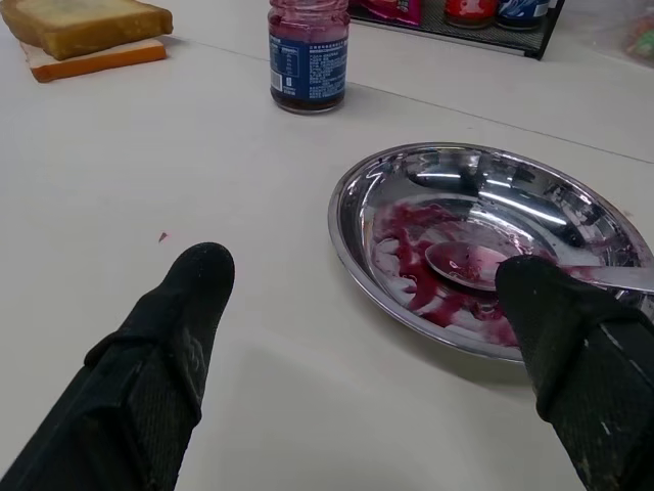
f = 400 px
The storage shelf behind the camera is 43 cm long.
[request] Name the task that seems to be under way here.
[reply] Spreading jam on bread
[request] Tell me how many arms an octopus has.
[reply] An octopus has eight arms.
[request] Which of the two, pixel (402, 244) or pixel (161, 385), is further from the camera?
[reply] That would be pixel (402, 244).
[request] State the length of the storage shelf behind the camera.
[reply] The storage shelf behind the camera is 43 cm long.
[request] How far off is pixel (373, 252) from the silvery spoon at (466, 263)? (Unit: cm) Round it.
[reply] Close to 4 centimetres.
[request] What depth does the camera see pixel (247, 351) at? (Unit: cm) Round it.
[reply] About 16 centimetres.
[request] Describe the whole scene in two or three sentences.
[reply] Two black gripper fingers reach over a white tabletop, with a shiny metal bowl on the right holding a spoon and smears of dark red jam. An open glass jar with a blue label stands near the top, and slices of bread lie in the upper left corner. Part of a black rack holding a few containers is visible along the top edge.
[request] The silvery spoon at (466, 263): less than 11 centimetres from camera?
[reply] Nope
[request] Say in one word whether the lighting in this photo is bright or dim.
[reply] Bright
